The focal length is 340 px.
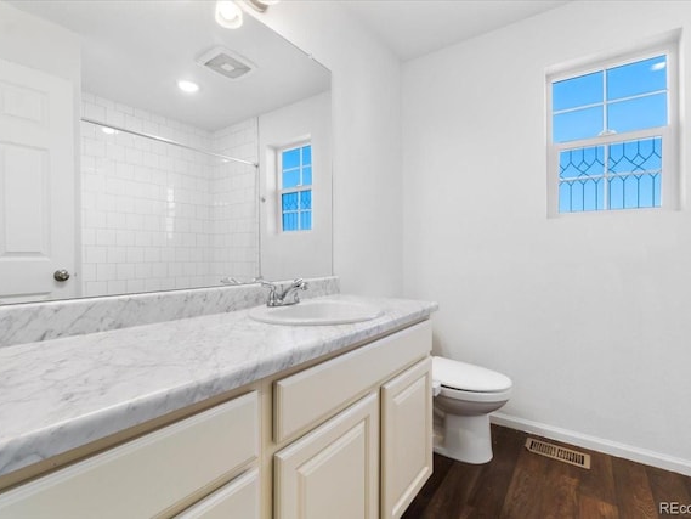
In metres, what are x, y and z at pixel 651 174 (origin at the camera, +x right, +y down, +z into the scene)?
(1.60, -0.44, 1.77)

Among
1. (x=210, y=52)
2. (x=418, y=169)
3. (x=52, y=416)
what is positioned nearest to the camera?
(x=52, y=416)

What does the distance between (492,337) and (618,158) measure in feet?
4.02

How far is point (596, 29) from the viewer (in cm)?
182

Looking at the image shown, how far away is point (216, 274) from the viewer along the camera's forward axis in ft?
4.32

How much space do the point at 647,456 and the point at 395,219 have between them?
186 cm

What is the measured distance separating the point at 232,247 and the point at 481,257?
154 cm

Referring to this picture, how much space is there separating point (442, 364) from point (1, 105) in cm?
205

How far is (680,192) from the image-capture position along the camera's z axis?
1650 millimetres

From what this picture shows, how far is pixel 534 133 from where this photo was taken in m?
1.99

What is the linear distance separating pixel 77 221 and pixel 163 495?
78cm

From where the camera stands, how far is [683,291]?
5.32ft

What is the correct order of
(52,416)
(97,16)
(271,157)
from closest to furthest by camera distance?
1. (52,416)
2. (97,16)
3. (271,157)

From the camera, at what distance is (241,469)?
0.68m

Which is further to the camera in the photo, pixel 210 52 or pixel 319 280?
pixel 319 280

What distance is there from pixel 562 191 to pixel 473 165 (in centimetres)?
54

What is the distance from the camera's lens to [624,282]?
69.3 inches

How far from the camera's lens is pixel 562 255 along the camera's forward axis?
1.91m

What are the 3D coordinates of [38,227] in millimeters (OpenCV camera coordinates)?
(-785, -81, 889)

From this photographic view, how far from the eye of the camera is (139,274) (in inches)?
43.3

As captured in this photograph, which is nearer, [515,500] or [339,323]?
[339,323]

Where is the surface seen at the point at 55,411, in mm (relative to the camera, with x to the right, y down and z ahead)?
(-387, 203, 464)
